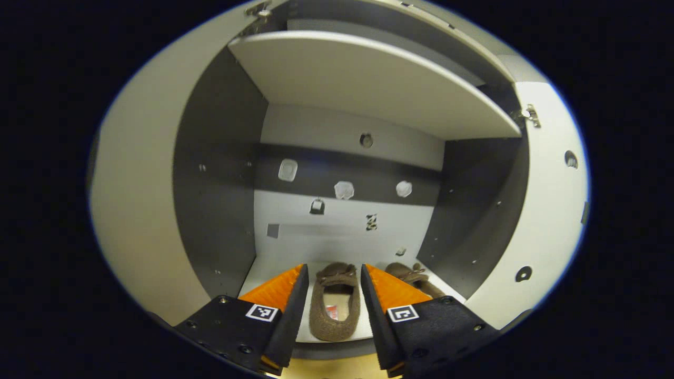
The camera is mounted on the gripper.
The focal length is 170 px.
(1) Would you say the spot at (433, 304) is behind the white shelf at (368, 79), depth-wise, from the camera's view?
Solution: No.
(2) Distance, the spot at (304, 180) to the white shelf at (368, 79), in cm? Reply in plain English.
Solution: The distance of the spot at (304, 180) from the white shelf at (368, 79) is about 26.6 centimetres.
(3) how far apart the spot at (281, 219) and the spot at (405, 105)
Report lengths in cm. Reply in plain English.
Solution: distance from the spot at (281, 219) to the spot at (405, 105) is roughly 38.3 centimetres
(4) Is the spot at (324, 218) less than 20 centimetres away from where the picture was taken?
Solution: No.
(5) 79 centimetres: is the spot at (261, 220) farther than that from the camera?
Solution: No.
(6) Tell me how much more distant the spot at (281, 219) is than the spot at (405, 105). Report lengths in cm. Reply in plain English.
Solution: The depth of the spot at (281, 219) exceeds that of the spot at (405, 105) by 12.6 centimetres.
